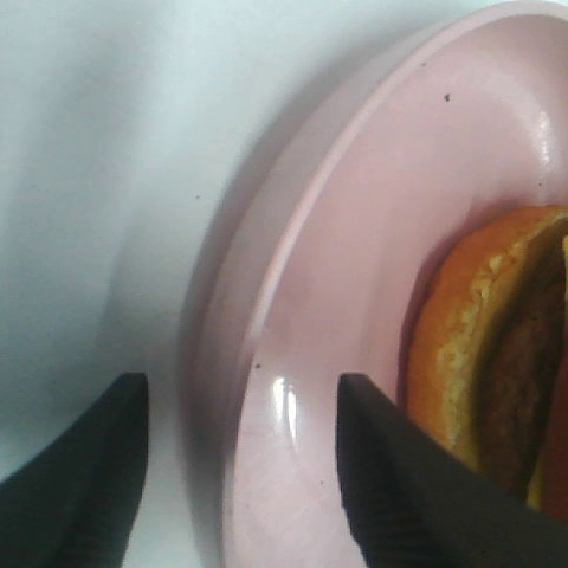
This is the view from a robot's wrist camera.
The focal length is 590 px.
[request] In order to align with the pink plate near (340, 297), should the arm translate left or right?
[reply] right
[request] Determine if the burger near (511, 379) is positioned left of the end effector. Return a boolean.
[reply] false
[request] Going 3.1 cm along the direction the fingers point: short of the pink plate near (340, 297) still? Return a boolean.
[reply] true
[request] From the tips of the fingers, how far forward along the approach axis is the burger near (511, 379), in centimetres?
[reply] roughly 4.0 cm
